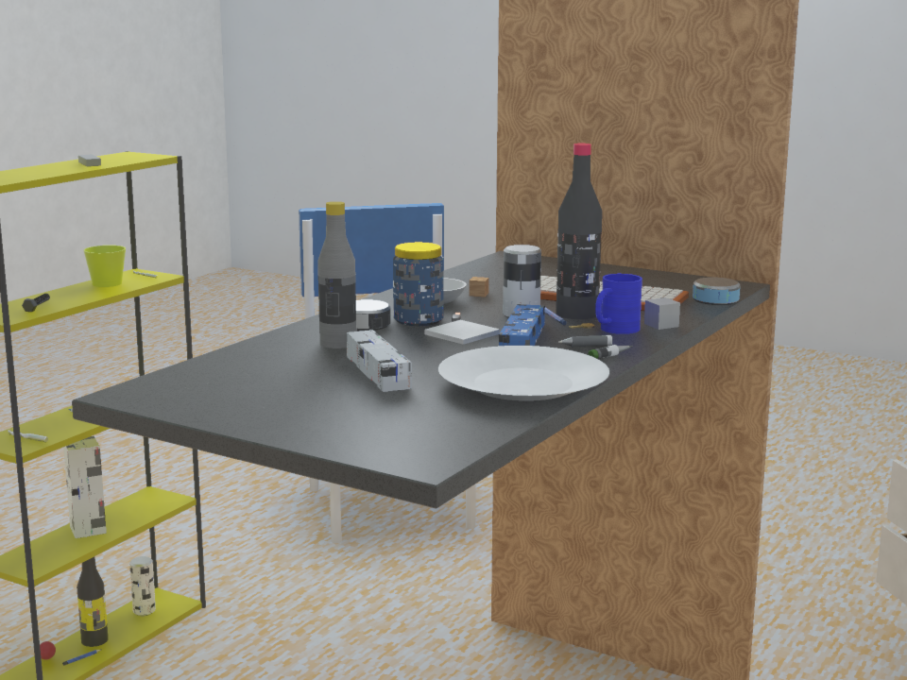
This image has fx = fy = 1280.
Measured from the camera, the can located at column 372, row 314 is 7.1ft away.
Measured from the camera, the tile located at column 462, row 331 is 7.0ft away.
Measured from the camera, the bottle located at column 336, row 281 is 6.7ft away.
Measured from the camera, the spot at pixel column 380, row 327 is 7.1ft away.
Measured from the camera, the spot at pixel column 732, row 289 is 7.7ft away.
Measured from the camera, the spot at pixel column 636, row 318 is 7.1ft away.
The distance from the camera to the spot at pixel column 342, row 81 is 20.4ft.
